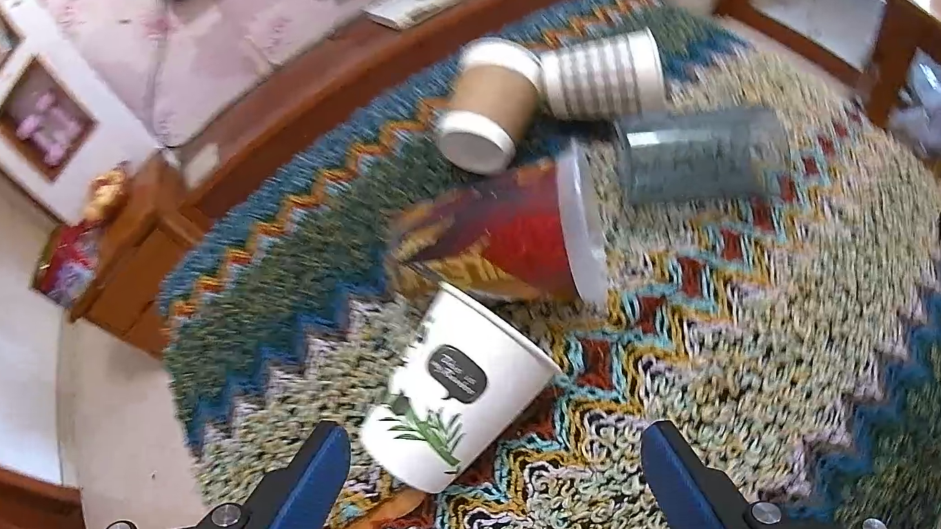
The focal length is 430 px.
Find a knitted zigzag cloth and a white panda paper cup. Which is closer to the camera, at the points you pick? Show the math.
Knitted zigzag cloth: pixel (806, 333), depth ≈ 20.5 cm
White panda paper cup: pixel (469, 373), depth ≈ 17.8 cm
Comparison: 17.8 < 20.5
Answer: white panda paper cup
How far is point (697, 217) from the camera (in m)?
0.25
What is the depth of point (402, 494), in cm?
22.3
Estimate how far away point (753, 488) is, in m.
0.18
